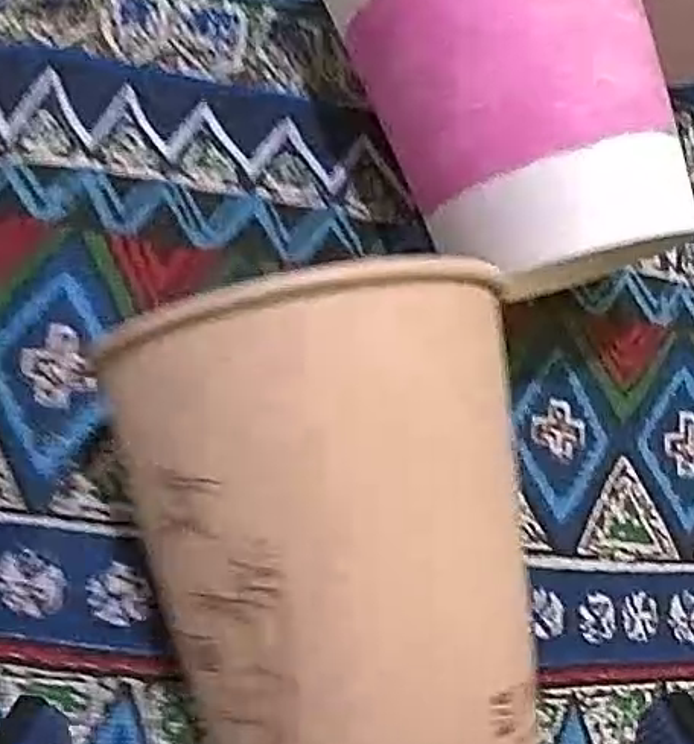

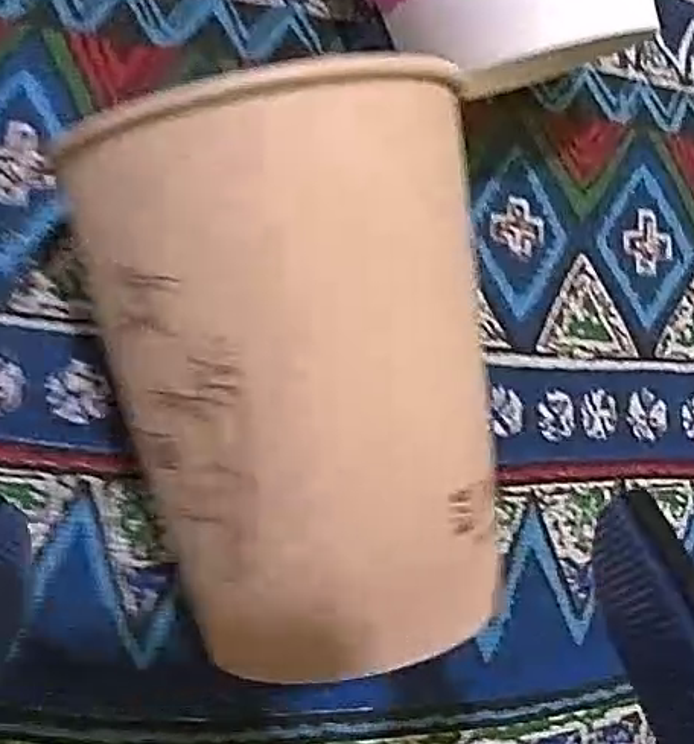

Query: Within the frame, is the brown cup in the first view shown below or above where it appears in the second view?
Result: below
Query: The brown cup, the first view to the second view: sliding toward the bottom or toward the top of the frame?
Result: toward the top
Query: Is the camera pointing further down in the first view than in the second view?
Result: no
